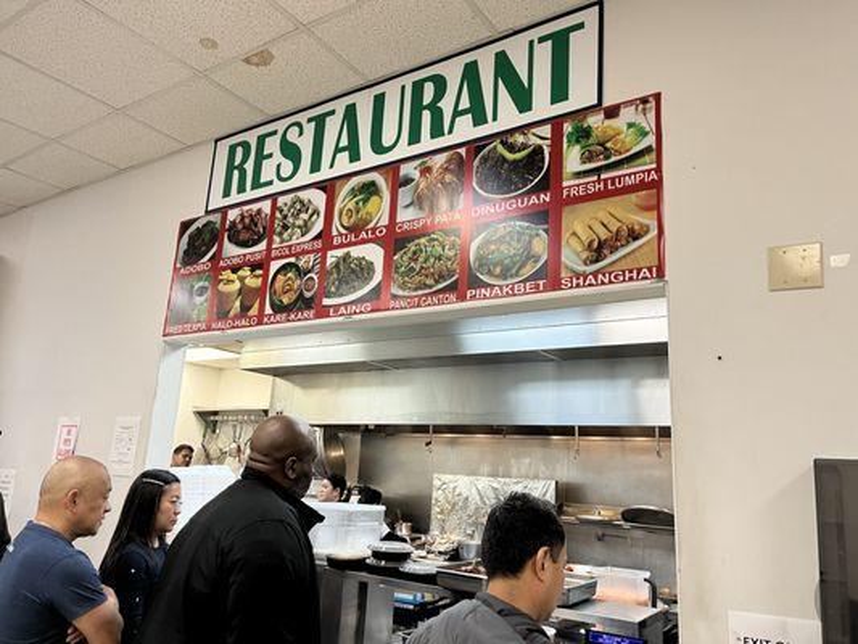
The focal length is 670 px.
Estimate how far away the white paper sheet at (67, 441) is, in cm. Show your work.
Edge pixels: (67, 417), (61, 459)
Physical size ≈ 21.3 cm
Size in pixels = √((67 − 61)² + (459 − 417)²) = 42 px
Depth = focal length × physical size ÷ size in pixels = 670 × 21.3 ÷ 42 = 339.8 cm
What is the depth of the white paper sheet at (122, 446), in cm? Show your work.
Edge pixels: (127, 416), (119, 476)
Physical size ≈ 27.9 cm
Size in pixels = √((127 − 119)² + (476 − 416)²) = 61 px
Depth = focal length × physical size ÷ size in pixels = 670 × 27.9 ÷ 61 = 306.4 cm
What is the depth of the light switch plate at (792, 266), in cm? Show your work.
Edge pixels: (767, 266), (823, 266)
Physical size ≈ 14.1 cm
Size in pixels = 823 − 767 = 56 px
Depth = focal length × physical size ÷ size in pixels = 670 × 14.1 ÷ 56 = 168.7 cm
